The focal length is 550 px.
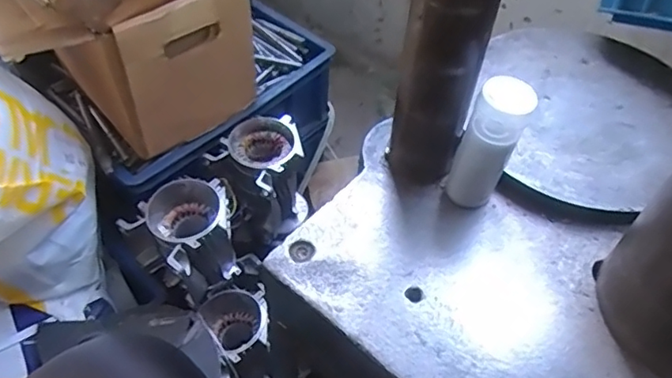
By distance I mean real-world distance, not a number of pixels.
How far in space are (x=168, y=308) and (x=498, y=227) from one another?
481mm

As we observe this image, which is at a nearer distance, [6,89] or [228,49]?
[6,89]

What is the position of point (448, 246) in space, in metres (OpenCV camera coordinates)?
(0.099, 0.050, 0.481)

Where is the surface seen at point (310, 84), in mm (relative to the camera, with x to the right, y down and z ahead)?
(-42, -169, 888)

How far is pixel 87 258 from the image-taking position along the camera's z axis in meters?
0.75

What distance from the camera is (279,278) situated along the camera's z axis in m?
0.46

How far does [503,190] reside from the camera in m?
0.52

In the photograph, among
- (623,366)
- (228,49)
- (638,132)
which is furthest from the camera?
(228,49)

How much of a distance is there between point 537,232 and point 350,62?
884 millimetres

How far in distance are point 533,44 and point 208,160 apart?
1.462 feet

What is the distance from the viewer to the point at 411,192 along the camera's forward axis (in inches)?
20.44

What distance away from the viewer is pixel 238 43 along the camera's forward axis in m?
0.72

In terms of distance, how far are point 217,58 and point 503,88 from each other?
41.4 centimetres

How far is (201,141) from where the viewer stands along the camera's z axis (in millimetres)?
768

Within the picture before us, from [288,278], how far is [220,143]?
37.4 cm

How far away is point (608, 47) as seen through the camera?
0.65 m

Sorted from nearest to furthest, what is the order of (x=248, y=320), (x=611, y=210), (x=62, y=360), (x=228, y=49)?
1. (x=62, y=360)
2. (x=611, y=210)
3. (x=228, y=49)
4. (x=248, y=320)

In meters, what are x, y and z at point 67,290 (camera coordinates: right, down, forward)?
(-0.362, 0.137, 0.740)

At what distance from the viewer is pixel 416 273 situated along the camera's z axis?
1.513ft

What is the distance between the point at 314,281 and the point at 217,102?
388 millimetres

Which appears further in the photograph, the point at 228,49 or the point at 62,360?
the point at 228,49

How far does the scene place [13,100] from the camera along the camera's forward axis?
1.871 ft

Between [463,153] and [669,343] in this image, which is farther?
[463,153]
